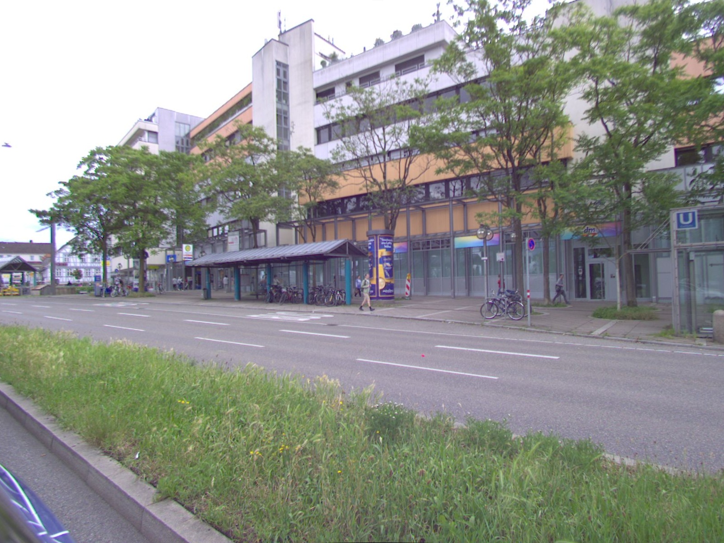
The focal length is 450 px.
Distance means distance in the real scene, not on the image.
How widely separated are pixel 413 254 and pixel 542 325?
18839mm

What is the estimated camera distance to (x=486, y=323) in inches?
656

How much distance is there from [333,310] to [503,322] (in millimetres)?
9900

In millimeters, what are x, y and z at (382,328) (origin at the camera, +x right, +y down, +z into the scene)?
(773, 2038, 16636)

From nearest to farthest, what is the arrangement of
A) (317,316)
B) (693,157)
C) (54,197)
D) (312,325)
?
(312,325), (317,316), (693,157), (54,197)

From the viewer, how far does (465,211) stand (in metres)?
31.3

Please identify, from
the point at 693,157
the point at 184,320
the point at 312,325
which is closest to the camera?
the point at 312,325

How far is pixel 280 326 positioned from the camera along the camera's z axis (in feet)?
55.7

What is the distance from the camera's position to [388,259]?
2520 cm

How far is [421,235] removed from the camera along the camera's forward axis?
33.8 m

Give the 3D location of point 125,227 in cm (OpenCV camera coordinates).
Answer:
(-2243, -408, 4394)

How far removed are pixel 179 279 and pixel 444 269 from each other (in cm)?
3371

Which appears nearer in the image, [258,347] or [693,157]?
[258,347]

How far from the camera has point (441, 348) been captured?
432 inches

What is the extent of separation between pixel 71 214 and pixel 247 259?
22.6m

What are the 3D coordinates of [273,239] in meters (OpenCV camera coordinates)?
(-8.54, -3.03, 44.42)

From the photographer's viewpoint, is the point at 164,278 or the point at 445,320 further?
the point at 164,278

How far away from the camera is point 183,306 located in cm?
3062

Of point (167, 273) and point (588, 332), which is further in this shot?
point (167, 273)

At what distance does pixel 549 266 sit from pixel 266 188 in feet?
78.0

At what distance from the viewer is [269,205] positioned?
2975 cm

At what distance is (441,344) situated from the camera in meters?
11.9

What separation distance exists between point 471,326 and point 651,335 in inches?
232
